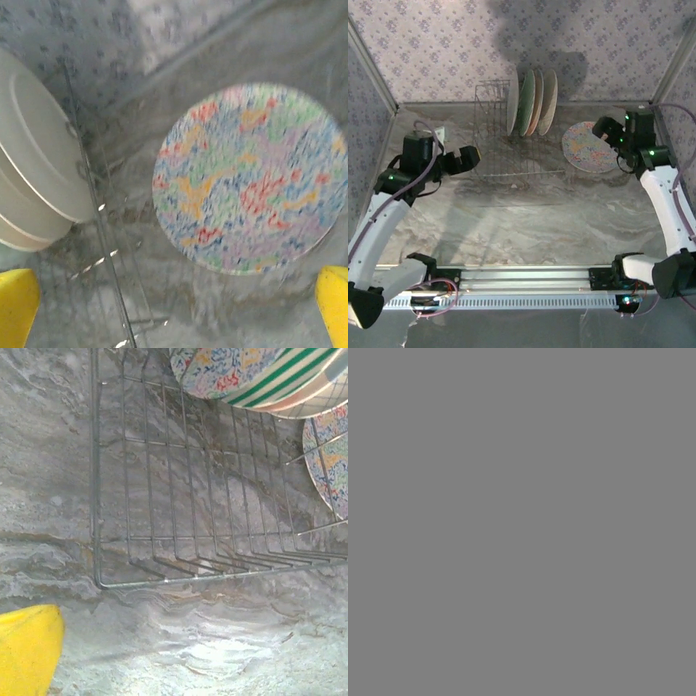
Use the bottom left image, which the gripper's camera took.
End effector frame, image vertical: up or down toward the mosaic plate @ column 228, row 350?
up
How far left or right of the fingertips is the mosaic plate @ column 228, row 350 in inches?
right 0.4 in
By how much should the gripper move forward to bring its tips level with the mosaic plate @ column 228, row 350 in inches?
12.9 in
